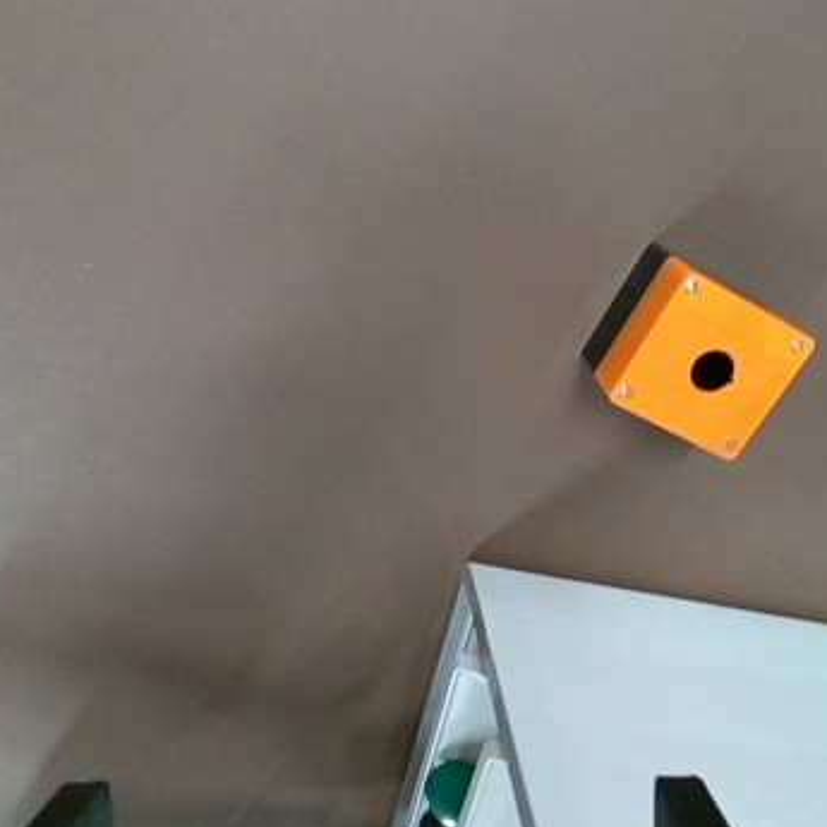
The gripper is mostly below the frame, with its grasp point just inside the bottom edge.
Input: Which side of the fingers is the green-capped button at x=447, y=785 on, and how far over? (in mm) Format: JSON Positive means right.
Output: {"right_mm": 16}
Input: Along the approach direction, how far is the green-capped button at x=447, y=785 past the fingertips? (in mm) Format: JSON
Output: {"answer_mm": 351}
